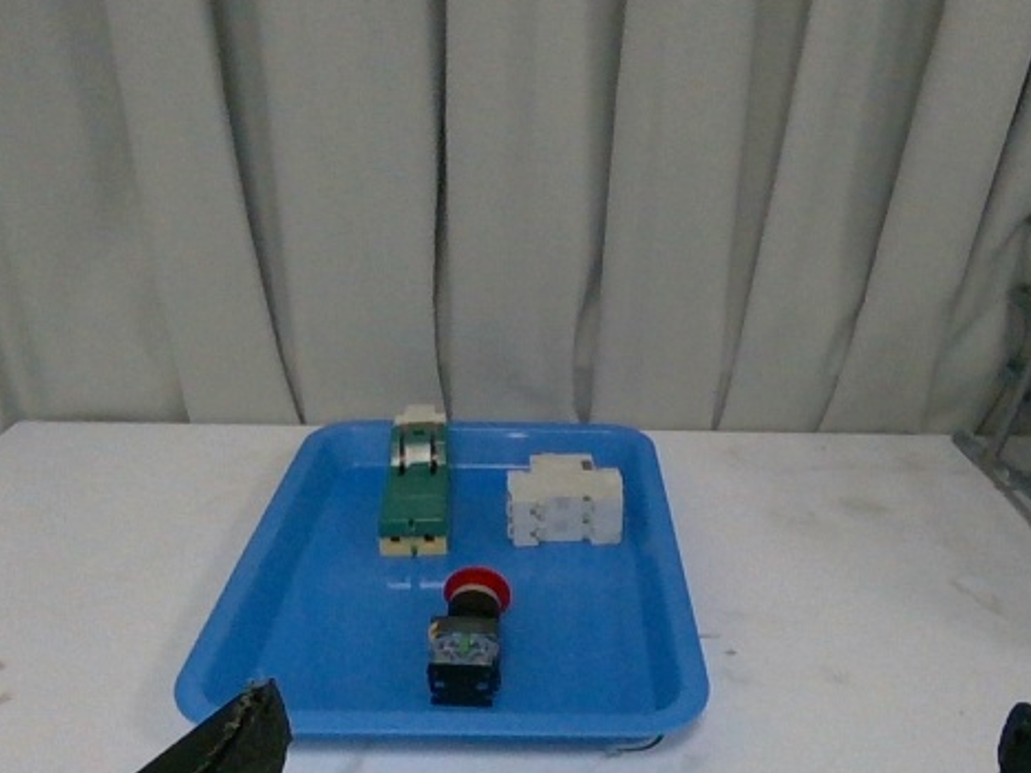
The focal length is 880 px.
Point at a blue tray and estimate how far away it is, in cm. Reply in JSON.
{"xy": [316, 612], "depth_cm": 53.0}
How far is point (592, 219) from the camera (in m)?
0.644
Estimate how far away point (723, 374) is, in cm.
71.7
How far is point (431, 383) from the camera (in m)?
0.721
